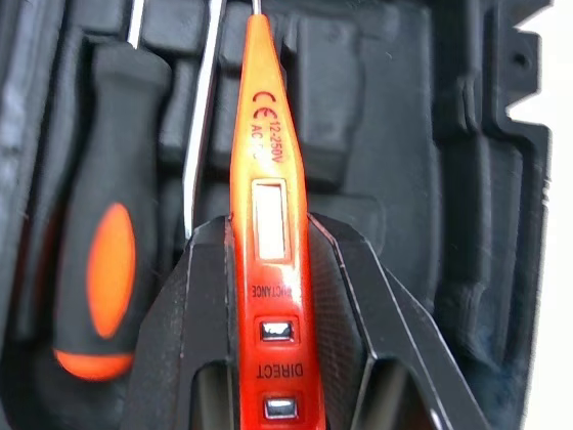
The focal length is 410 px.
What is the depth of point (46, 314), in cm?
9.9
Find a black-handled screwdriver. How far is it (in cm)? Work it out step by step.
Location: (105, 285)
Opposite edges: (79, 168), (155, 176)
Size in the image = √((155 − 79)² + (176 − 168)²) = 76 px
Real size ≈ 1.9 cm
Depth = focal length × real size ÷ size in the image = 410 × 1.9 ÷ 76 = 10.2 cm
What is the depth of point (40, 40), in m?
0.10
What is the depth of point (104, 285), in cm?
9.4
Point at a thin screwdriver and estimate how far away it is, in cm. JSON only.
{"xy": [280, 390], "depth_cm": 7.9}
